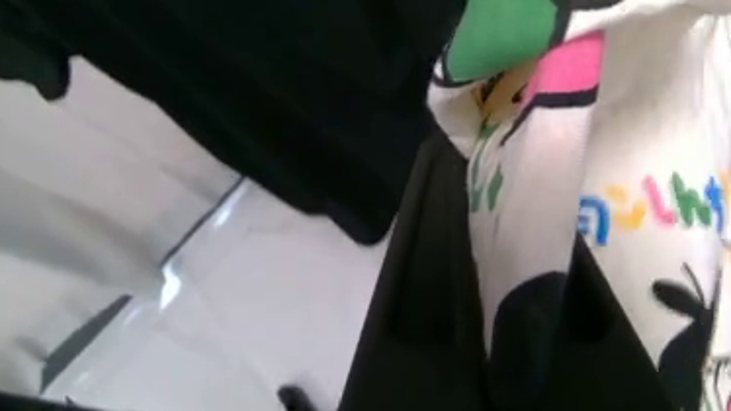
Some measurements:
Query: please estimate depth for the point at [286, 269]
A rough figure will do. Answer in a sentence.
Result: The picture puts the point at [286, 269] at a depth of 1.4 metres.
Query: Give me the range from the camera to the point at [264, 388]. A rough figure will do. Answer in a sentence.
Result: The distance from the camera to the point at [264, 388] is 1.3 metres.
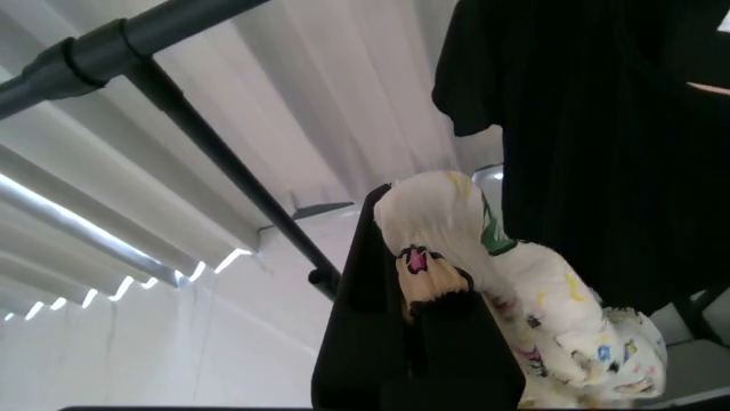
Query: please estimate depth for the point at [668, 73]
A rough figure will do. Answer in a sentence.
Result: The picture puts the point at [668, 73] at a depth of 0.3 metres.
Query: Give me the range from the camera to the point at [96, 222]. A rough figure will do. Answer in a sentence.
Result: The distance from the camera to the point at [96, 222] is 1.3 metres.
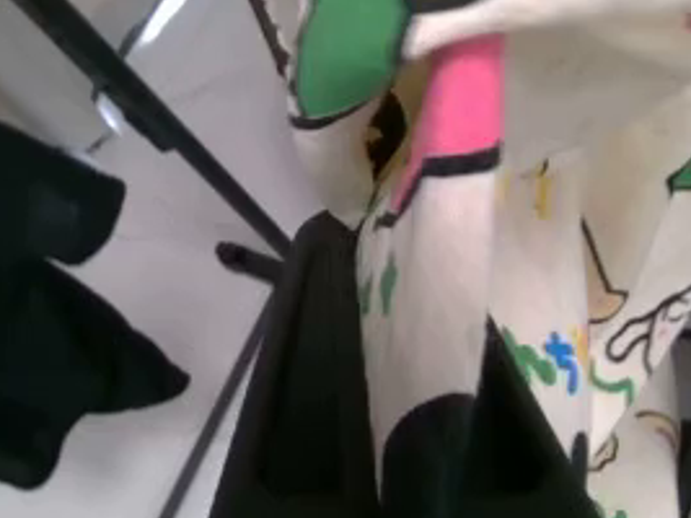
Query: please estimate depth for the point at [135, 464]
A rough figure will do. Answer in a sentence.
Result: The picture puts the point at [135, 464] at a depth of 1.2 metres.
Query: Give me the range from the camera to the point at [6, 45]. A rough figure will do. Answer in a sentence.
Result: The distance from the camera to the point at [6, 45] is 1.3 metres.
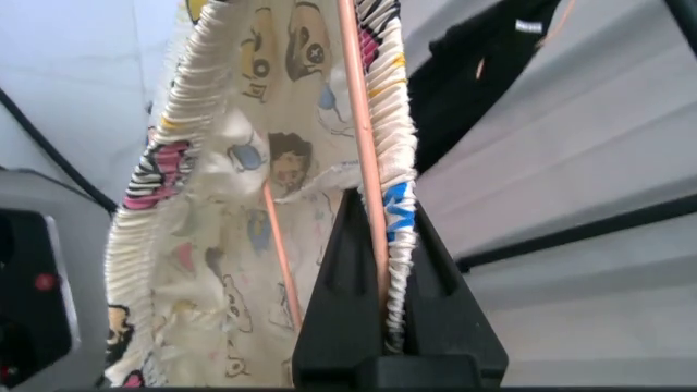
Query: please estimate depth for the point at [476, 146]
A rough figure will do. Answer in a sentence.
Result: The picture puts the point at [476, 146] at a depth of 1.3 metres.
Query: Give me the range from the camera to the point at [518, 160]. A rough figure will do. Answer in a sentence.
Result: The distance from the camera to the point at [518, 160] is 1.2 metres.
